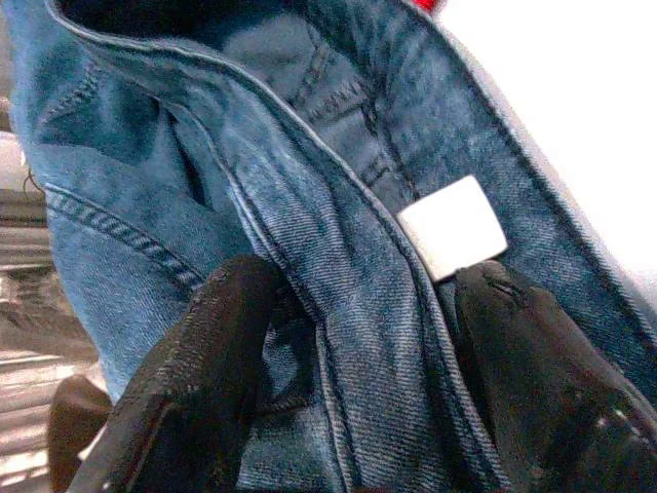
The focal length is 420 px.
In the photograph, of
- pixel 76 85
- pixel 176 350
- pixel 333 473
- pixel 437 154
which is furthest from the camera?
pixel 76 85

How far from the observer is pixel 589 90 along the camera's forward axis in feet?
0.306

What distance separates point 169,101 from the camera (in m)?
0.140

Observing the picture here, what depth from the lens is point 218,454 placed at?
67 mm

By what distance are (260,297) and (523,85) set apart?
0.082 m

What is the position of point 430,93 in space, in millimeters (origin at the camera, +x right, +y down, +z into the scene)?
(27, -43, 117)

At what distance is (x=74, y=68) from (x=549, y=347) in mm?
185

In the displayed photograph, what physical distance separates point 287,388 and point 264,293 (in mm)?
24

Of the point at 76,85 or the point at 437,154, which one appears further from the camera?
the point at 76,85

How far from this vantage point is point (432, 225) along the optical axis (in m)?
0.106

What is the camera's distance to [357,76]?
133mm

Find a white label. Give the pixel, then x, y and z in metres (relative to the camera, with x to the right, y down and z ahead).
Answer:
[451, 227], at (0.029, -0.005, 0.105)

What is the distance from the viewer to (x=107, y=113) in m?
0.155

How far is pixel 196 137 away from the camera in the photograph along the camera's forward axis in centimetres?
14.0

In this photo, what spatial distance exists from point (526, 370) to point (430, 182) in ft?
0.193

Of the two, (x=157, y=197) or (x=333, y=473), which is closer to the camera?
(x=333, y=473)

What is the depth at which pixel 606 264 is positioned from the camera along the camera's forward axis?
0.089 meters

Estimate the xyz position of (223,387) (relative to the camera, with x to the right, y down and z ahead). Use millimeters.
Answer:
(-17, 21, 65)
